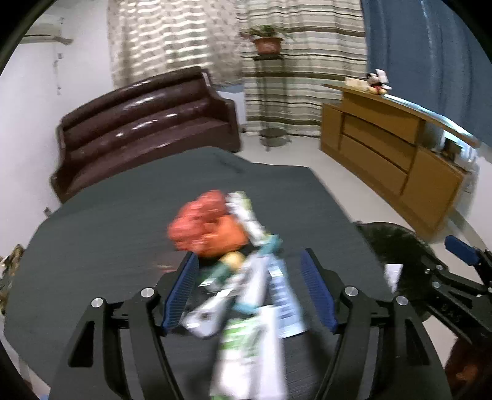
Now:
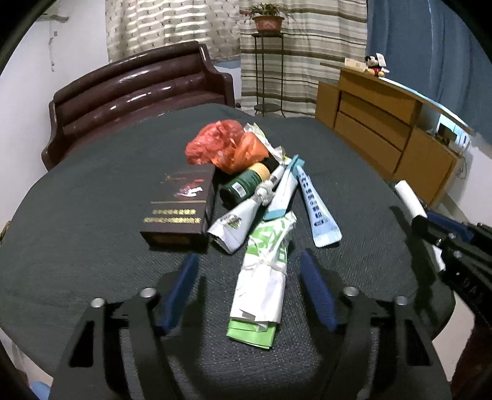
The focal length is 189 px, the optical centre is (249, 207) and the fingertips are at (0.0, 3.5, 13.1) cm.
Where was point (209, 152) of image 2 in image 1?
[189, 238]
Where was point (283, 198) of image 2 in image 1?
[253, 292]
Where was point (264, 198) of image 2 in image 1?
[234, 295]
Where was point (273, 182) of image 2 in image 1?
[245, 274]
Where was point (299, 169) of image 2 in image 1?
[272, 257]
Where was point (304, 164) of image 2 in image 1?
[282, 243]
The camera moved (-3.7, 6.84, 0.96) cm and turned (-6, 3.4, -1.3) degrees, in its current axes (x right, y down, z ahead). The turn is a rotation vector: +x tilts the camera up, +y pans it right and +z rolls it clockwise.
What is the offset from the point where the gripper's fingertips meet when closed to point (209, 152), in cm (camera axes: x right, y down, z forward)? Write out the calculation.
In image 1: (189, 238)
Lens distortion: small
With the camera's turn undone = (189, 238) rotated by (6, -3.4, 1.3) degrees = (177, 217)
Disparity in y = 217 - 152 = 65 px
Pixels from centre = 217 - 207 = 10 px
Depth = (focal length * move down - pixels from centre * move ahead) / disparity = (189 * 6.84 - 10 * 0.96) / 65 = (1292.76 - 9.6) / 65 = 1283.16 / 65 = 19.7 cm
Right of the camera ≈ -4.3 cm
Down from the camera ≈ -5.9 cm
Offset = (right, down, depth) - fingertips = (-4.3, -5.9, 19.7) - (0.0, 3.5, 13.1) = (-4.3, -9.4, 6.6) cm
Between the fingers? no
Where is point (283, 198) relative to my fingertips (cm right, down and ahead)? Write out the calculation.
In image 1: (253, 292)
Lens distortion: too large to triangulate
Depth by eye ≈ 16.2 cm
Right of the camera = (x - centre x) * depth / focal length = (283 - 249) * 16.2 / 189 = 2.9 cm
Down from the camera = (y - centre y) * depth / focal length = (198 - 207) * 16.2 / 189 = -0.8 cm
Offset = (right, down, depth) - fingertips = (2.9, -0.8, 16.2) - (0.0, 3.5, 13.1) = (2.9, -4.3, 3.1) cm
Between the fingers? no
